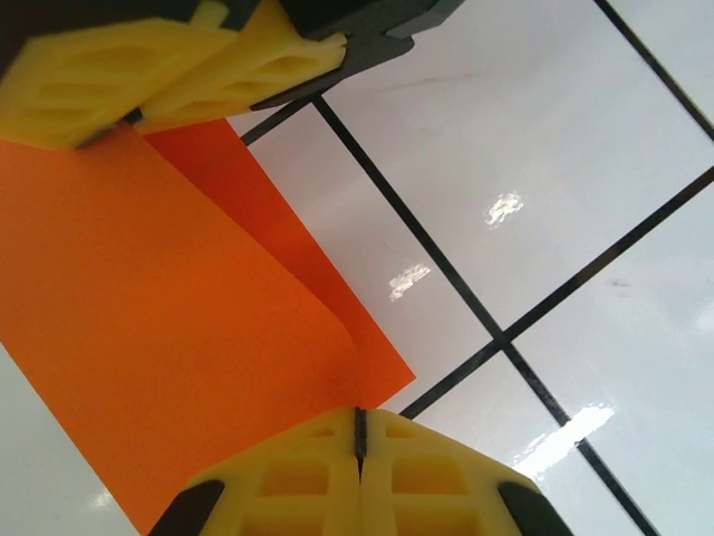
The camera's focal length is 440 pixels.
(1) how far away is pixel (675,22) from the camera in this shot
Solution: 5.9 in.
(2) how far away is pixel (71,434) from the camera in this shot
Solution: 5.2 in.
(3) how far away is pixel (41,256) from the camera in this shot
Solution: 5.2 in.
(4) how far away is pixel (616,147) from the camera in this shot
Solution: 5.7 in.
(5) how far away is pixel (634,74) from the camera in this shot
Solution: 5.8 in.
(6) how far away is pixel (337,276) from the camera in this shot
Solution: 5.5 in.
